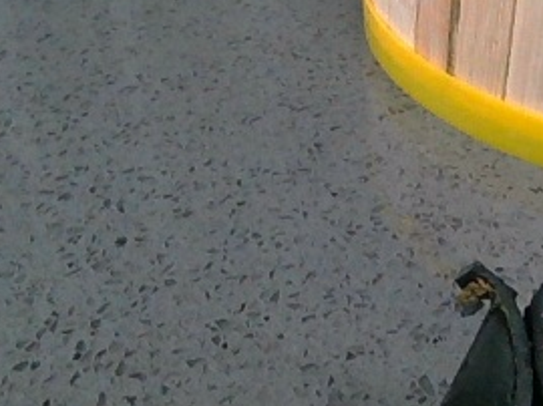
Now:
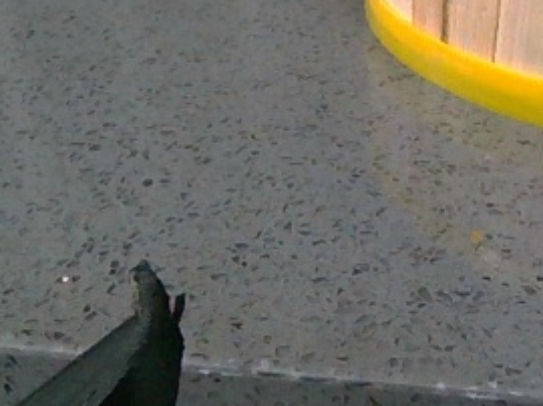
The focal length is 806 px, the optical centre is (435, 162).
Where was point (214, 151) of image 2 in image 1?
[195, 202]
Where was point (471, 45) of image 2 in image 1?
[479, 79]
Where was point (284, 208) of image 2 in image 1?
[271, 273]
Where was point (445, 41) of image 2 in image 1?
[451, 73]
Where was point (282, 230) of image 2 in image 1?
[268, 302]
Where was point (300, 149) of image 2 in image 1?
[290, 199]
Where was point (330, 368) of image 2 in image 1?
out of view
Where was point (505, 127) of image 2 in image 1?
[516, 171]
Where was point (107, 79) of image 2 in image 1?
[82, 111]
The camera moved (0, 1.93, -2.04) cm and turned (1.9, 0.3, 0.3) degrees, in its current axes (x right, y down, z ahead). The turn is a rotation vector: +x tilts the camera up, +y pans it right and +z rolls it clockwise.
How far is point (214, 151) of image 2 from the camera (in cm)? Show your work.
In image 1: (195, 202)
Lens distortion: small
Corrected for the turn = (195, 202) rotated by (-1.9, -0.3, -0.3) degrees = (190, 230)
Disparity in y = 230 - 151 = 79 px
Pixels from centre = 230 - 162 = 68 px
Depth = (focal length × move down - pixels from centre × move ahead) / disparity = (806 × 1.93 - 68 × (-2.04)) / 79 = (1555.58 - (-138.72)) / 79 = 1694.3 / 79 = 21.4 cm
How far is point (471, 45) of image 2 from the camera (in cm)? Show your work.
In image 1: (479, 79)
Lens distortion: small
Corrected for the turn = (479, 79) rotated by (-1.9, -0.3, -0.3) degrees = (474, 106)
Disparity in y = 106 - 45 = 61 px
Pixels from centre = 106 - 162 = -56 px
Depth = (focal length × move down - pixels from centre × move ahead) / disparity = (806 × 1.93 - (-56) × (-2.04)) / 61 = (1555.58 - 114.24) / 61 = 1441.34 / 61 = 23.6 cm
